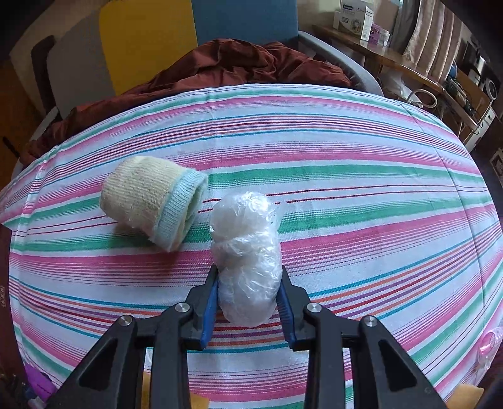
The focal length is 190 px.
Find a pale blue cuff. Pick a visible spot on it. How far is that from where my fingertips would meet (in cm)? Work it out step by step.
Where the fingertips would meet: at (248, 273), depth: about 12.9 cm
Pale blue cuff: at (175, 204), depth: about 11.0 cm
Forward = object depth - fingertip depth = 11.0 - 12.9 = -1.9 cm
Right of the fingertips: about -4.4 cm
Down from the fingertips: about -4.6 cm
Distance = sqrt(forward^2 + right^2 + down^2) = sqrt((-1.9)^2 + (-4.4)^2 + (-4.6)^2) = 6.6 cm
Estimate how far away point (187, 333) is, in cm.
6.4
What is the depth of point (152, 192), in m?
0.108
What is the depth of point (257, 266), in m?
0.095
